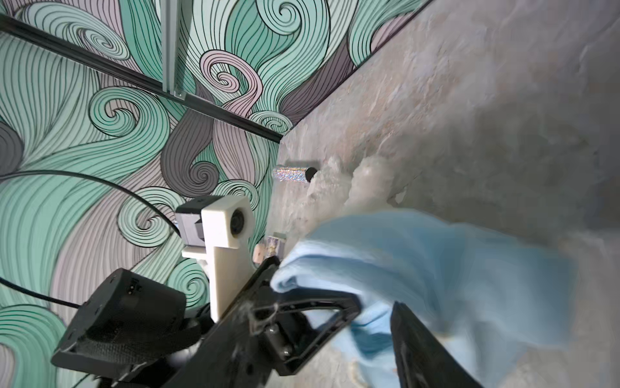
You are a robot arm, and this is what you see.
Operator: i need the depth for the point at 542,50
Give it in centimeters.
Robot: 22.4 cm
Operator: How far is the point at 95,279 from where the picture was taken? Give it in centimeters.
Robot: 55.4 cm
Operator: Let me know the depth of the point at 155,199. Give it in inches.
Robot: 25.8 in
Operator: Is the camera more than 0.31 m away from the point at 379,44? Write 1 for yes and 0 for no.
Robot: 1
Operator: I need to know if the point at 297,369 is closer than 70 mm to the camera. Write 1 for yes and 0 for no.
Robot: 0
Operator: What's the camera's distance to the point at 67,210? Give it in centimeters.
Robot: 54.4 cm
